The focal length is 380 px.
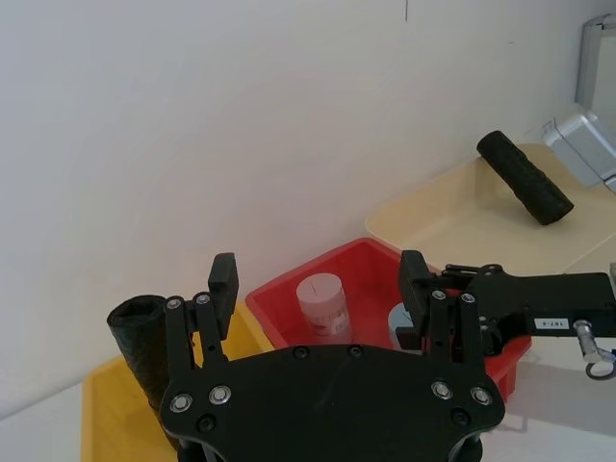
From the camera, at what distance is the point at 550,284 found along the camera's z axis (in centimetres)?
26.9

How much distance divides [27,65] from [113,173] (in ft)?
0.38

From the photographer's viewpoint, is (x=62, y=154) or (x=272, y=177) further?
(x=272, y=177)

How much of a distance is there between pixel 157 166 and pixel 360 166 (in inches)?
10.80

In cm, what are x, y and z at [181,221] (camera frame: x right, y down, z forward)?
(-15.0, -1.3, 45.4)

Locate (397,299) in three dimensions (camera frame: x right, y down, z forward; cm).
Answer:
(11.6, 8.5, 48.1)

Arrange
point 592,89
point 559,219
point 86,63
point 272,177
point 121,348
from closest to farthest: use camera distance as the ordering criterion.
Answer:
1. point 121,348
2. point 86,63
3. point 272,177
4. point 559,219
5. point 592,89

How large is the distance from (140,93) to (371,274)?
0.35 m

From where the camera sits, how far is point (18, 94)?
1.103ft

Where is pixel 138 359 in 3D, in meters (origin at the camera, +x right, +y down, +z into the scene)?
(-0.135, 0.102, 0.302)

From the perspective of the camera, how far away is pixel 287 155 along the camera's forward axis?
48.7cm

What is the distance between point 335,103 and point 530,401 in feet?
1.27

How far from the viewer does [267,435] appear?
9.4cm

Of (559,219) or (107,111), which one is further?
(559,219)

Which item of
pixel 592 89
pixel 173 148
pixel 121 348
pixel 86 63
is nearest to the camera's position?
pixel 121 348

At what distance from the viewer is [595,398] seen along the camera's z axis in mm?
349

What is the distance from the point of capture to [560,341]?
0.41 meters

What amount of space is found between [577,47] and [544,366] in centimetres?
58.5

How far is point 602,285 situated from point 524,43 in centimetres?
49.4

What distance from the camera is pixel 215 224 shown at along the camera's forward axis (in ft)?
1.56

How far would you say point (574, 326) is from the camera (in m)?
0.25

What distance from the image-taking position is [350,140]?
1.694 feet
